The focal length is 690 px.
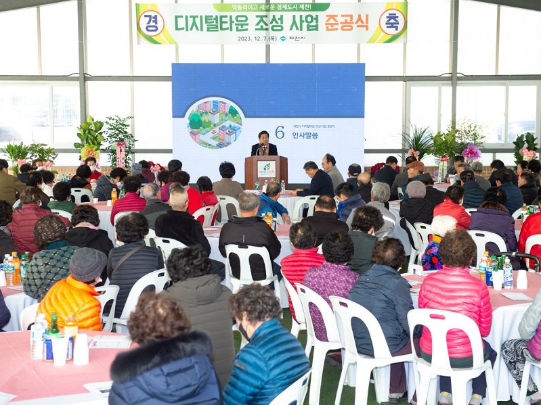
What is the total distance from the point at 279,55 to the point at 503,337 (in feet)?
40.3

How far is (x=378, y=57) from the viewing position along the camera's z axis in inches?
618

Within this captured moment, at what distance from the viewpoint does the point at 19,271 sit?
5022mm

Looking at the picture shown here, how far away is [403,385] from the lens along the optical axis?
15.0 ft

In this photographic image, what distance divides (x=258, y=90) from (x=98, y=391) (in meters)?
12.2

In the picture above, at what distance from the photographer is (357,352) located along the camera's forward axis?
4.08 meters

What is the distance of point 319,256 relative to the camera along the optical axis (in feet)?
16.3

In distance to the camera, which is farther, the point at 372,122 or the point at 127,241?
the point at 372,122

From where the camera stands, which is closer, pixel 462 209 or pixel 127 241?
pixel 127 241

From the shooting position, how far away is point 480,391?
4234 mm

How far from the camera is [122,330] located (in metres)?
5.03

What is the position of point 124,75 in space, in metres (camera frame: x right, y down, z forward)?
(-3.36, -2.92, 15.71)

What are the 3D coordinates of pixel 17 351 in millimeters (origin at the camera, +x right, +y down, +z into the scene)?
(-1245, 736, 3359)

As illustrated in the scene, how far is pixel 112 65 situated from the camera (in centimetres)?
1573

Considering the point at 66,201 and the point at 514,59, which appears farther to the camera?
the point at 514,59

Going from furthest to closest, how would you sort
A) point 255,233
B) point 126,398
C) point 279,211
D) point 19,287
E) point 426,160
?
point 426,160 > point 279,211 > point 255,233 > point 19,287 > point 126,398

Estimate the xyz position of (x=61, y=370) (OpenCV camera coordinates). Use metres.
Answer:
(-0.95, 0.76, 3.09)

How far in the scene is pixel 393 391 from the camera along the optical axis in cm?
456

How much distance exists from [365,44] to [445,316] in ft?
40.7

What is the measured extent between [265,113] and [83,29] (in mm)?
4708

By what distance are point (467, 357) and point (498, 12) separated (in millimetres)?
13589

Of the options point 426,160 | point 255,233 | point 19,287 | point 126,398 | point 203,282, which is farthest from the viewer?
point 426,160

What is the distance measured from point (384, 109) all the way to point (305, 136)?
238 centimetres
